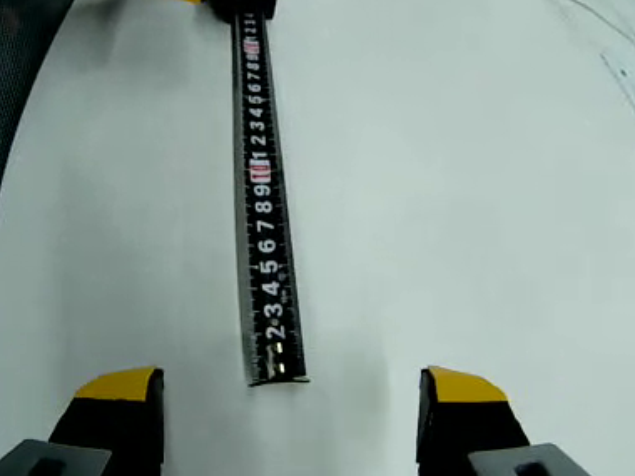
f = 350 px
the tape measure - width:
1.0 inches
